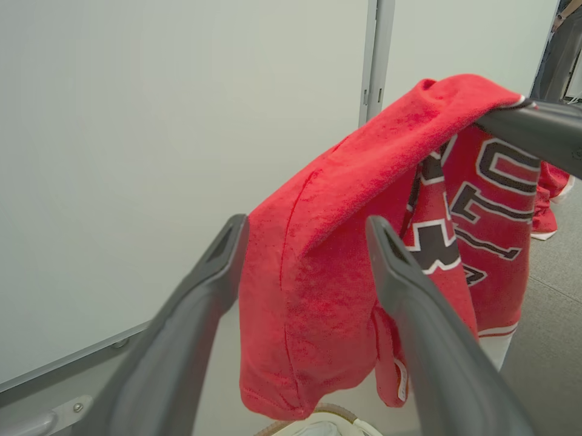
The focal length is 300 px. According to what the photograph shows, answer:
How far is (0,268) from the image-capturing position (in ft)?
1.533

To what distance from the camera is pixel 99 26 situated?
39.0 centimetres

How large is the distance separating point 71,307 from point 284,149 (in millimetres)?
528

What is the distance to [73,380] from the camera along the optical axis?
1.970ft

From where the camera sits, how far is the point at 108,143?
18.49 inches

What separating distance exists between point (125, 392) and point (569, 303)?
50.3 cm

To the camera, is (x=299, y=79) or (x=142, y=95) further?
(x=299, y=79)

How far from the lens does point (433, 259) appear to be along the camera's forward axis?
0.147 m

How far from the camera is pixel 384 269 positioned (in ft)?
0.286

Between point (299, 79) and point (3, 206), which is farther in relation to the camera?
point (299, 79)

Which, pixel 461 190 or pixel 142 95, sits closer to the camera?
pixel 461 190

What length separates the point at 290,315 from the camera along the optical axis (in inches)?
6.21

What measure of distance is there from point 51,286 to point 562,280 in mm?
805

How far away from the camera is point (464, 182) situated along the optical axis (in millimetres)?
168

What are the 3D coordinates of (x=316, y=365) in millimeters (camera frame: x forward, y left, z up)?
(166, -15, -82)

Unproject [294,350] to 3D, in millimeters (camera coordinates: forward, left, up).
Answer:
(163, -2, -73)

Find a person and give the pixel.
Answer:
(571, 37)

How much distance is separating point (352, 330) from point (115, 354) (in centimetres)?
68.4
